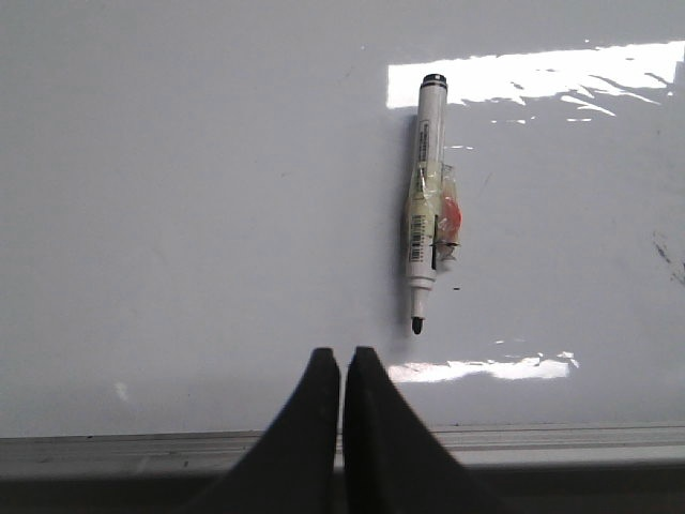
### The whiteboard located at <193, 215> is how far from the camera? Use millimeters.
It's roughly 282 mm from the lens.

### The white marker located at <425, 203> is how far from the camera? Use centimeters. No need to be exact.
Maybe 26 cm.

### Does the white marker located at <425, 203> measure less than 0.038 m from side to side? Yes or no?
Yes

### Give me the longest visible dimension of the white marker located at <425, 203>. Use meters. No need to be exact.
Approximately 0.14 m.

